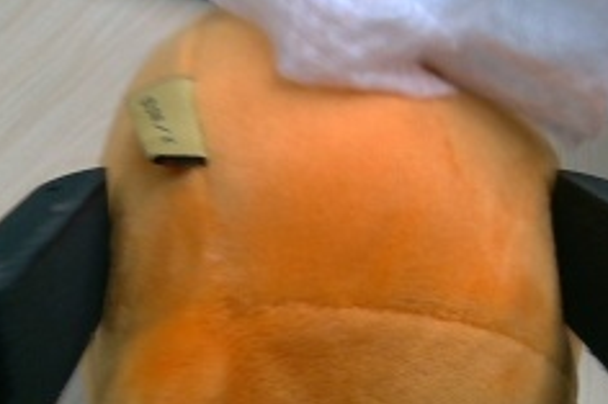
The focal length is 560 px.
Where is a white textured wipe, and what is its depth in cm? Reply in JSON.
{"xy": [495, 1], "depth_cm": 8.8}
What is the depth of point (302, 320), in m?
0.070
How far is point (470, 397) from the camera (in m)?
0.069
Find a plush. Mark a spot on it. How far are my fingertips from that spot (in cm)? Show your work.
Where the fingertips would meet: at (325, 199), depth ≈ 11.4 cm
Plush: at (333, 335), depth ≈ 7.0 cm
Ahead = object depth - fingertip depth = 7.0 - 11.4 = -4.4 cm
Right of the fingertips ≈ -0.3 cm
Down from the fingertips ≈ 1.4 cm
Distance = sqrt(ahead^2 + right^2 + down^2) = sqrt((-4.4)^2 + (-0.3)^2 + 1.4^2) = 4.6 cm
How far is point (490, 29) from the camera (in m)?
0.089
